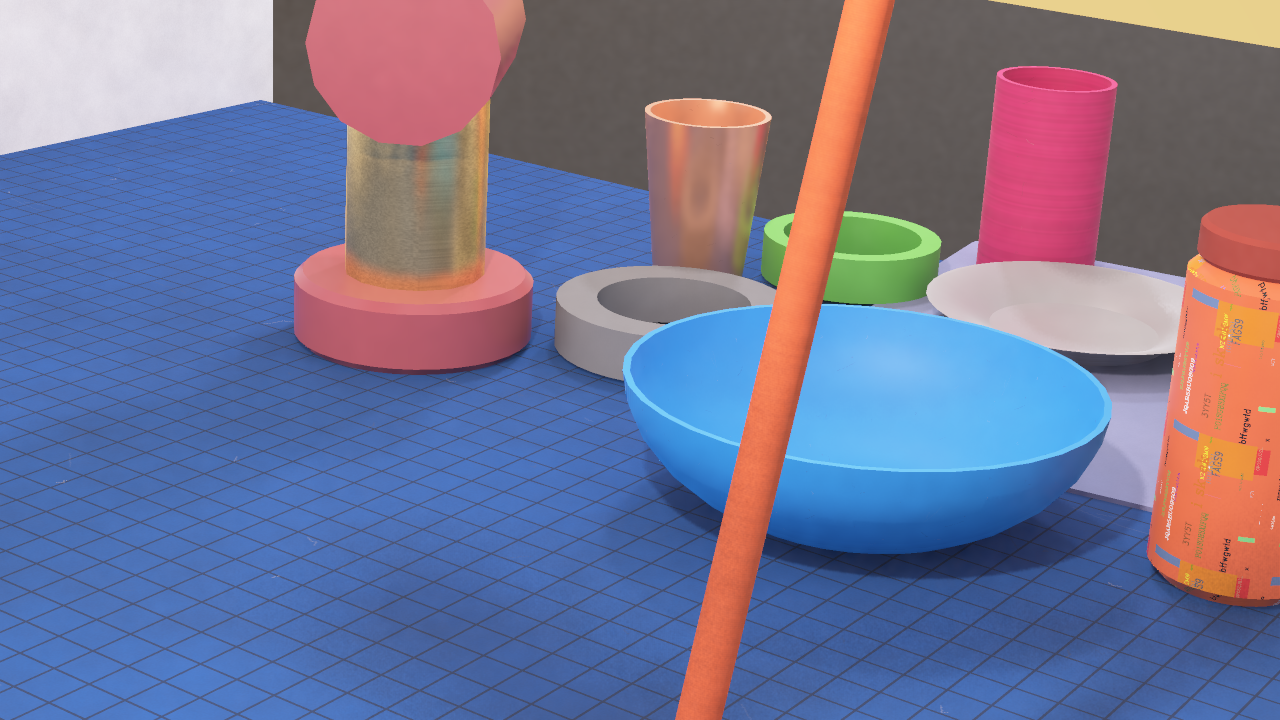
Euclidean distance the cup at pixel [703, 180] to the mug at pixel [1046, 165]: 7.8 in
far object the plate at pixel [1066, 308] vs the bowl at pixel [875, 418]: the plate
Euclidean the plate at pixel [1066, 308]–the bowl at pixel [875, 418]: 9.5 in
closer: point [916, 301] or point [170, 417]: point [170, 417]
